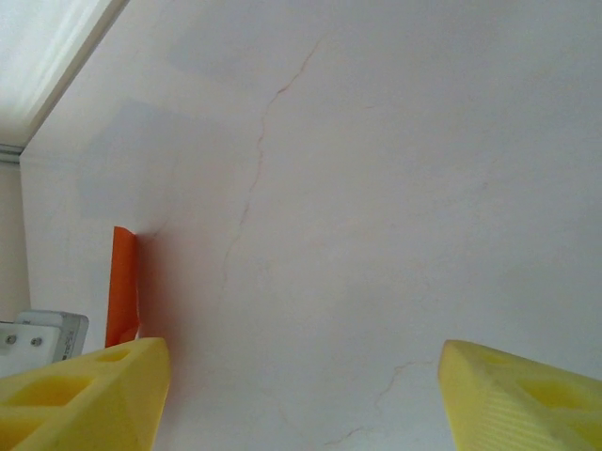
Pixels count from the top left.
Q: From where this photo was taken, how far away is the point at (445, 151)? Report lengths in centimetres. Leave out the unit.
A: 20.3
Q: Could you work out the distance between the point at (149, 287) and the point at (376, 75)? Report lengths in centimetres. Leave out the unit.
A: 31.7
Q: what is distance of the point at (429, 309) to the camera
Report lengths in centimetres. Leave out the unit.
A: 20.8
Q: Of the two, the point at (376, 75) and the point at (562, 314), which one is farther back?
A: point at (376, 75)
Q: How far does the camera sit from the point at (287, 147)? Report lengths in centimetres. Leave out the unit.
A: 27.6
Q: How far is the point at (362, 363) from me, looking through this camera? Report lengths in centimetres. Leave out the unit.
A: 23.4
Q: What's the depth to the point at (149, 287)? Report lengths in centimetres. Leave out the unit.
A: 40.1
